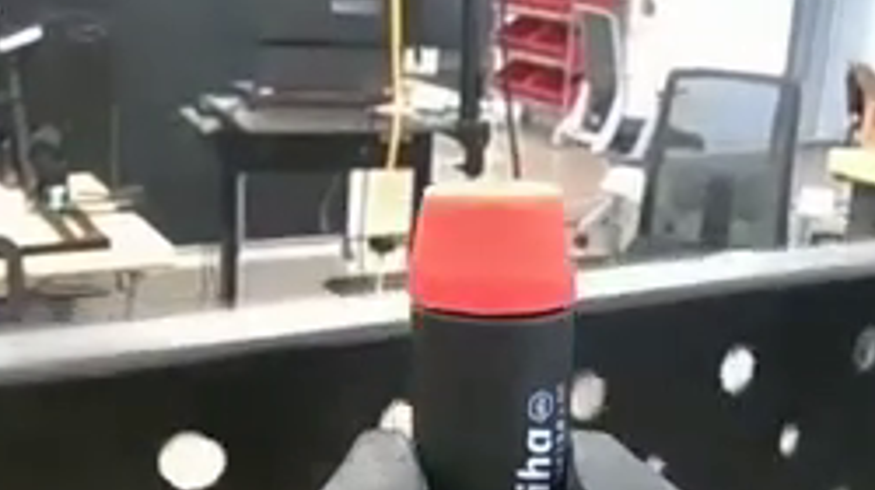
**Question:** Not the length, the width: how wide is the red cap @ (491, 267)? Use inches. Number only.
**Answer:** 0.5

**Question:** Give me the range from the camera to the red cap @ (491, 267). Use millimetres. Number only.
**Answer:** 94

